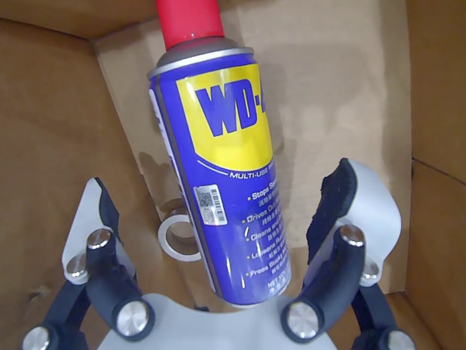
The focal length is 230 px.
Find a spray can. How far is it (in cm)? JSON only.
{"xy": [221, 151], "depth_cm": 11.6}
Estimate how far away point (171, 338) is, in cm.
5.5
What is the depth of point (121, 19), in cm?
13.7
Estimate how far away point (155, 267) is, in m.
0.186
